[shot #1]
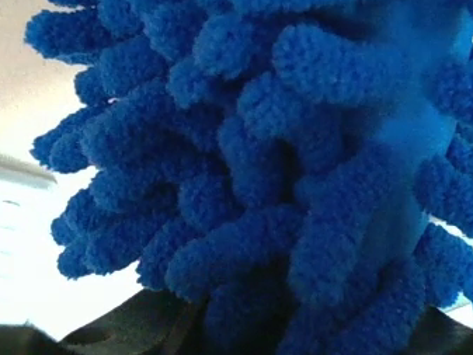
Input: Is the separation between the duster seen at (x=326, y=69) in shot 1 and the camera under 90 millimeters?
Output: Yes.
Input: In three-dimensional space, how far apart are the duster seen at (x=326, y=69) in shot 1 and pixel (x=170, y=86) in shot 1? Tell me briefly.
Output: It comes to 24 millimeters.
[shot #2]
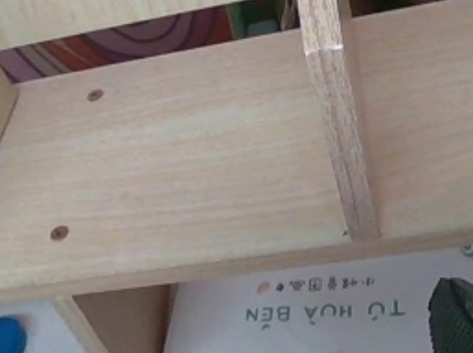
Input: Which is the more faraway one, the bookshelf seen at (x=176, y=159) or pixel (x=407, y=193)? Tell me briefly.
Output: The bookshelf seen at (x=176, y=159), by depth.
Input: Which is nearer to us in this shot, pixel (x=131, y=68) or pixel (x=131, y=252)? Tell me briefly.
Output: Pixel (x=131, y=252) is the nearer one.
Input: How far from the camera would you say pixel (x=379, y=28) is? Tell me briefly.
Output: Around 363 millimeters.
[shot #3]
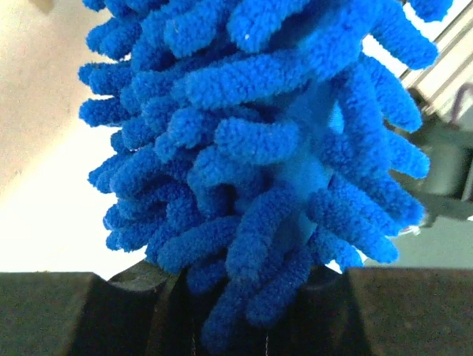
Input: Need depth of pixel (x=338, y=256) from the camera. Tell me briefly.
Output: The camera is 83 millimeters from pixel (x=338, y=256).
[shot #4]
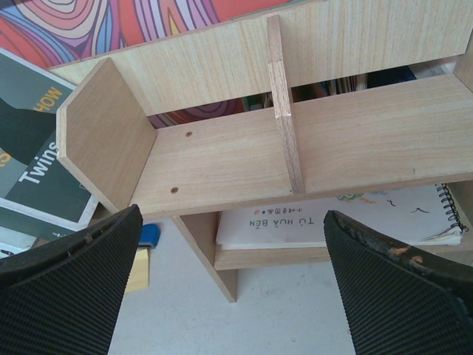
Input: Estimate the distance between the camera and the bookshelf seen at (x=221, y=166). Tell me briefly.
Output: Estimated at 317 millimeters.
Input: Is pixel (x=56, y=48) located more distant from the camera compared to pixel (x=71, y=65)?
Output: Yes.
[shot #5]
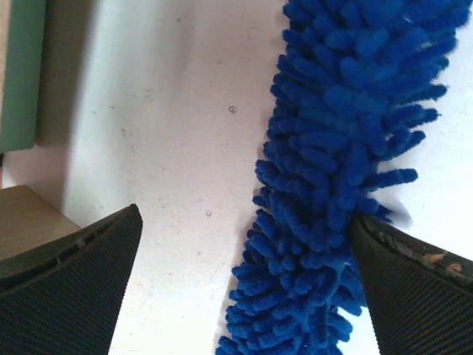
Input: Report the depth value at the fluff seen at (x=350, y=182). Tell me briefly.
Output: Roughly 153 millimeters.
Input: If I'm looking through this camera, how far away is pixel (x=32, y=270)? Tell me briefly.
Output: 81 millimeters from the camera.
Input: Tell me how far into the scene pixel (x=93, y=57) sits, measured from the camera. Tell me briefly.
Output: Around 269 millimeters.
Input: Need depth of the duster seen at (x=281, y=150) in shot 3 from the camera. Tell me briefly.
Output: Its depth is about 68 millimeters.
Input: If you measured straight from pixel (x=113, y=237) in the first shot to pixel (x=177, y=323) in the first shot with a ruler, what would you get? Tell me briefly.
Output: It's about 24 millimeters.
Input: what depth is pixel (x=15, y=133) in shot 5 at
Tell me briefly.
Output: Roughly 303 millimeters.
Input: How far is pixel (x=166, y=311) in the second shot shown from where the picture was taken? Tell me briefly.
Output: That's 408 millimeters.
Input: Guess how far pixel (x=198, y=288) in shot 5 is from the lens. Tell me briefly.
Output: Estimated at 263 millimeters.
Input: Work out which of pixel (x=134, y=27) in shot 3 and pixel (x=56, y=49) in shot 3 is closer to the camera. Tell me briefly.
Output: Pixel (x=134, y=27) in shot 3 is the nearer one.
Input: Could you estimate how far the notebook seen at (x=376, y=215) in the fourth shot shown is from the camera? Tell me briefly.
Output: Close to 352 millimeters.
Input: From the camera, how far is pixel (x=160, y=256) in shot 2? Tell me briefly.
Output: About 289 millimeters from the camera.
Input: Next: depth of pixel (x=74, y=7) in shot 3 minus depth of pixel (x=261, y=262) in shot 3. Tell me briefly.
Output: Something like 243 millimeters.
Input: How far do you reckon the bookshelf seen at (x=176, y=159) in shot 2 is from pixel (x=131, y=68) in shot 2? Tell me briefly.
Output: About 83 millimeters, straight-line.
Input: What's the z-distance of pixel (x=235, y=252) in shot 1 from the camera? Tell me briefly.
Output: Pixel (x=235, y=252) in shot 1 sits about 83 millimeters away.
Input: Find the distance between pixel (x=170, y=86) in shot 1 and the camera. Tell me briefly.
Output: Looks like 80 millimeters.
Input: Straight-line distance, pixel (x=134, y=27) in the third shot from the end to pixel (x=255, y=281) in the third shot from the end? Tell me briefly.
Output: roughly 77 millimeters
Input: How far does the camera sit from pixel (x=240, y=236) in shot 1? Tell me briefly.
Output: 83 millimeters from the camera.
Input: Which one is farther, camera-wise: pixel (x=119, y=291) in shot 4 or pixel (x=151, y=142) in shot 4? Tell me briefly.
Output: Looks like pixel (x=151, y=142) in shot 4.
